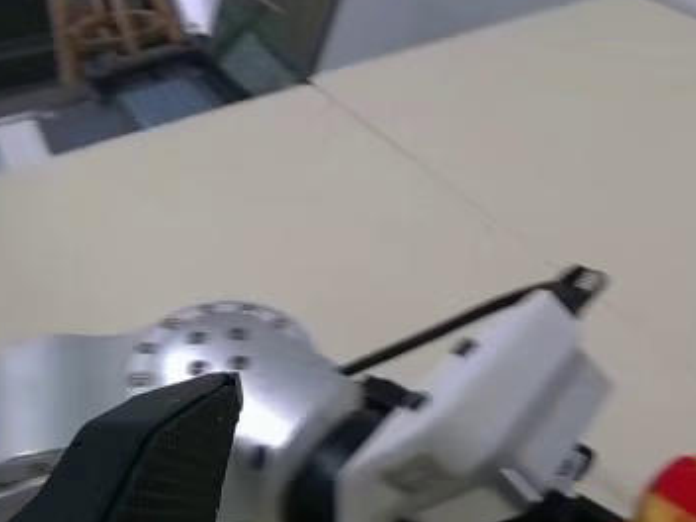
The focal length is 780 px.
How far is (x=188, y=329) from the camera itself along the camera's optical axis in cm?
23.8

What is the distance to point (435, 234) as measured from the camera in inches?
19.81

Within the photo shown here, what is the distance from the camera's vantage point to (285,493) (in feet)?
0.68

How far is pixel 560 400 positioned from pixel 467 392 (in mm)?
25

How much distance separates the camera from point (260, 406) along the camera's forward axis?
215 mm

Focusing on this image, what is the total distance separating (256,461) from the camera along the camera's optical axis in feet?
0.69

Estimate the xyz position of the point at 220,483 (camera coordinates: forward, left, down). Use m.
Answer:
(0.096, 0.016, 0.028)

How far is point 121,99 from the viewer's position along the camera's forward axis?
1.03m

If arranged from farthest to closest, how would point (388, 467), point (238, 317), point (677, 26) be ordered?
point (677, 26) > point (238, 317) > point (388, 467)

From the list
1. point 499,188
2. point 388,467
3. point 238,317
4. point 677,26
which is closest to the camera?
point 388,467

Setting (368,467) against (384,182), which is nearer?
(368,467)

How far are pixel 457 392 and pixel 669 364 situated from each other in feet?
0.84

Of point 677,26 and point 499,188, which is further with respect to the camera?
point 677,26

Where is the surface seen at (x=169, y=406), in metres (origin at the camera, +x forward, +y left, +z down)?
(0.086, 0.020, 0.016)

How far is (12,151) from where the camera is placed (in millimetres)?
954

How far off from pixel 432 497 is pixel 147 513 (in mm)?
110

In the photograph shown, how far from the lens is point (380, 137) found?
2.061 feet

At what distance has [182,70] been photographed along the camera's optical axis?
3.522ft

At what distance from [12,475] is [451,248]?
0.33 meters

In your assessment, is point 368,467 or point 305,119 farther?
point 305,119

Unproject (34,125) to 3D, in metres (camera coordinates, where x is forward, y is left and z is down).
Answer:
(0.999, 0.381, -0.163)

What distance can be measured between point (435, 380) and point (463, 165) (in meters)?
0.41
